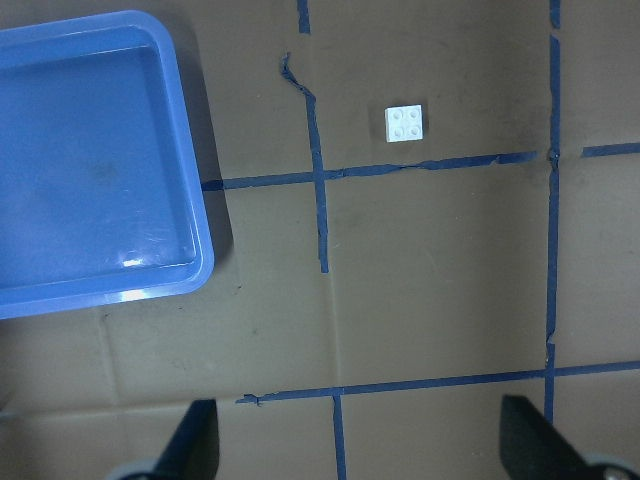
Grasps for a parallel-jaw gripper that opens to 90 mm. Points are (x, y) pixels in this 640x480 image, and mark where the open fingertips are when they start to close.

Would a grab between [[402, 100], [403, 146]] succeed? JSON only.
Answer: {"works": true}

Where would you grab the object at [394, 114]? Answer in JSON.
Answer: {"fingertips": [[374, 126], [430, 120]]}

